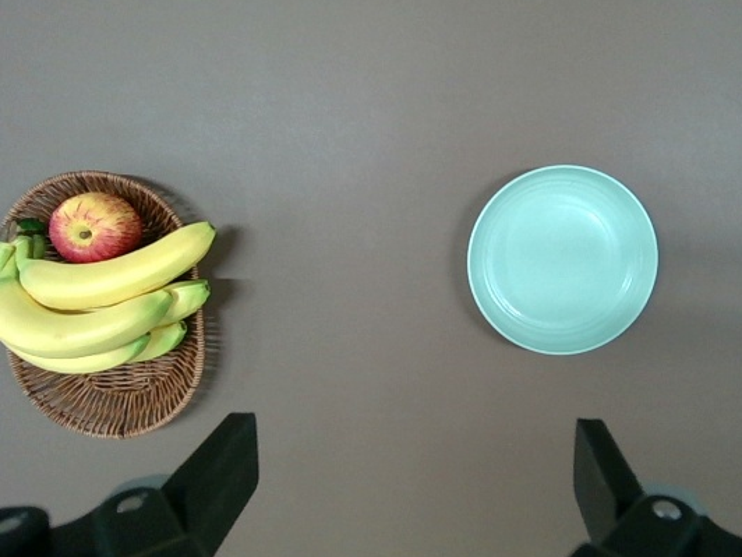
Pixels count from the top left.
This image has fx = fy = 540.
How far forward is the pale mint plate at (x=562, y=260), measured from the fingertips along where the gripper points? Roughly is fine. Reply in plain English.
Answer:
The forward offset of the pale mint plate at (x=562, y=260) from the gripper's fingertips along the tool axis is 42 cm.
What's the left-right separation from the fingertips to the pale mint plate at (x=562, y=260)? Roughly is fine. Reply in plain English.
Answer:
Taken left-right from the claw, the pale mint plate at (x=562, y=260) is located 13 cm to the right.
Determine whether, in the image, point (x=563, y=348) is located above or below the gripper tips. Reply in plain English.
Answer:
Point (x=563, y=348) appears above the gripper tips in the image.
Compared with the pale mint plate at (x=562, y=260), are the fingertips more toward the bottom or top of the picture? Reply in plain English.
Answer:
The fingertips are nearer the bottom of the picture than the pale mint plate at (x=562, y=260).
